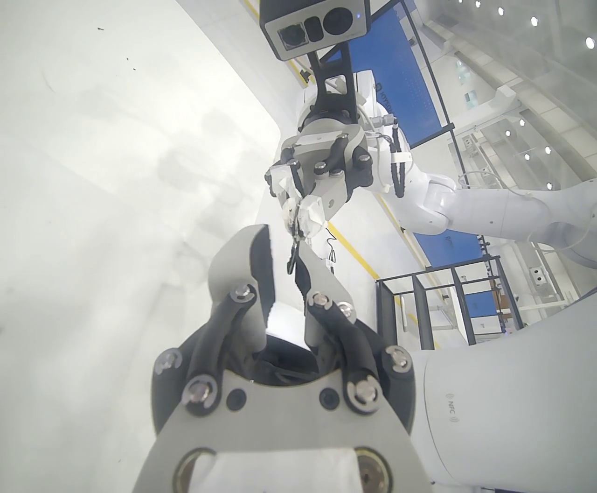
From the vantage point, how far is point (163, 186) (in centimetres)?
28.2

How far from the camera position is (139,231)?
24.5 cm

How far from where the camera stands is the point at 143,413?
203mm

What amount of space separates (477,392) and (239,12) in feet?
9.83

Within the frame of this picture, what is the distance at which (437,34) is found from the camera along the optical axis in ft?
14.07

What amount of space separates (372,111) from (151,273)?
0.30 m

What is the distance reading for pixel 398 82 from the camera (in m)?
2.36

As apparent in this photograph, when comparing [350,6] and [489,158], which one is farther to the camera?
[489,158]

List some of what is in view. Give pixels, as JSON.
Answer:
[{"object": "key", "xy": [291, 260]}]

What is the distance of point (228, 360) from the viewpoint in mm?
72

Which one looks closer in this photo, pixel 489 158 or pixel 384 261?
pixel 384 261

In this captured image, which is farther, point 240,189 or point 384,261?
point 384,261

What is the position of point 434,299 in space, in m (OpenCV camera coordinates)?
(2.376, 0.878, 3.593)

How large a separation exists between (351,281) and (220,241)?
1869 millimetres

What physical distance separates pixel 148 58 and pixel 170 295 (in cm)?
34.8

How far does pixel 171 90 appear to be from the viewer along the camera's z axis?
331 millimetres

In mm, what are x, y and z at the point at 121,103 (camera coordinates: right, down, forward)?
(-211, -179, 264)

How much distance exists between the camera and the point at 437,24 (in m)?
4.32
